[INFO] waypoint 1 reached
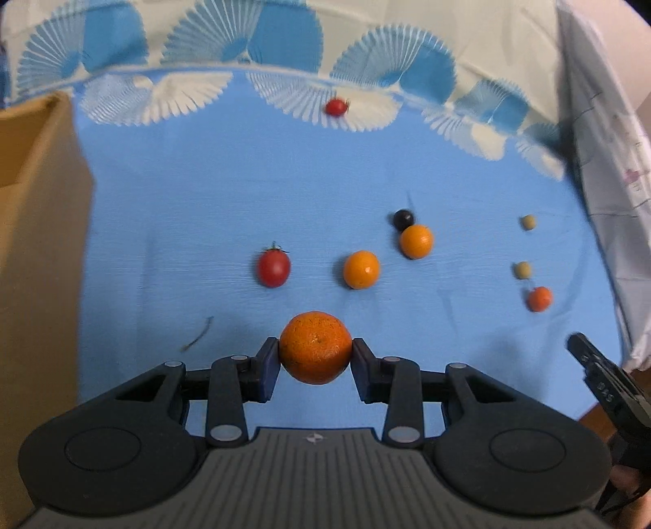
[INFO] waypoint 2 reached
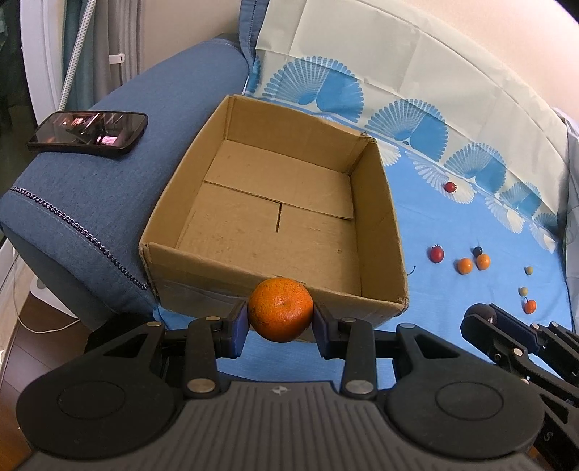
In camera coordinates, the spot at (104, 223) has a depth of 22cm.
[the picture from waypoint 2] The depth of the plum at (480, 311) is 15cm.
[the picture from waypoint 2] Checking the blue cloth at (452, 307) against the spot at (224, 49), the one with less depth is the blue cloth at (452, 307).
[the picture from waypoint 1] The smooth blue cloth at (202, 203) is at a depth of 30cm.
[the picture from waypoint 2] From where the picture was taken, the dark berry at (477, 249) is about 53cm away.
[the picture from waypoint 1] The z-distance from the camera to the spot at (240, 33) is 37cm.
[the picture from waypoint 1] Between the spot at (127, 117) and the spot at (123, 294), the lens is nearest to the spot at (123, 294).
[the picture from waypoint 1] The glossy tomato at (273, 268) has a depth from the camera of 26cm.
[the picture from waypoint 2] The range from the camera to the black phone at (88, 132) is 23cm.
